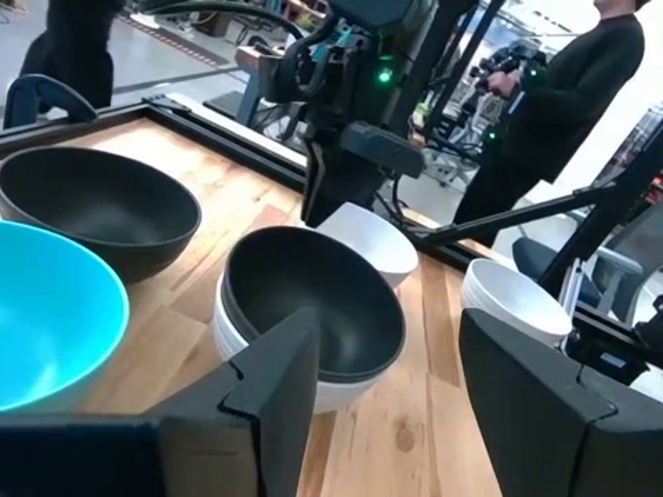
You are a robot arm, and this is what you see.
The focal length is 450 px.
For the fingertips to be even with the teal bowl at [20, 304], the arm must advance one hundred seventy-two millimetres.
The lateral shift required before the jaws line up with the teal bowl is two hundred thirty-eight millimetres left.
